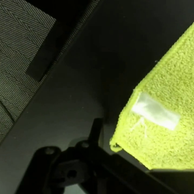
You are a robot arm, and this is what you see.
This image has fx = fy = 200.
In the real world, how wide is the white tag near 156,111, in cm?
1.7 centimeters.
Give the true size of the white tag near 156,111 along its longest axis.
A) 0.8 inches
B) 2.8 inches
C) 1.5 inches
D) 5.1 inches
C
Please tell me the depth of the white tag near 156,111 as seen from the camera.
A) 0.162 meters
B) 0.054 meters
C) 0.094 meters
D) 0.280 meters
A
